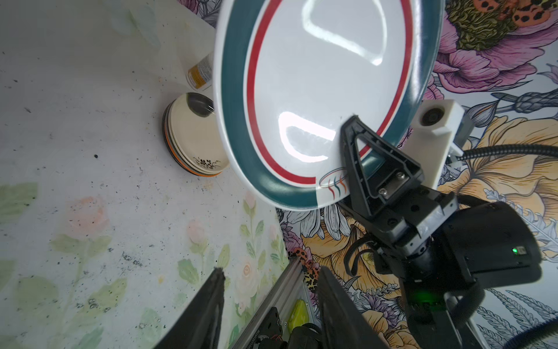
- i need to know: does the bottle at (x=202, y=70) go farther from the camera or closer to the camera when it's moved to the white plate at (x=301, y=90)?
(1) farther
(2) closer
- 2
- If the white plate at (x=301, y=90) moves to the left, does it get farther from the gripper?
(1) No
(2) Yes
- 1
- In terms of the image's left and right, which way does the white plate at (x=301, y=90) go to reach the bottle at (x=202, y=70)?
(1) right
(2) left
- 2
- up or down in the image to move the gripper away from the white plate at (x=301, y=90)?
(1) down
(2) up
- 1
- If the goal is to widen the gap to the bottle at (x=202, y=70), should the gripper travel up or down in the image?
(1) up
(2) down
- 2
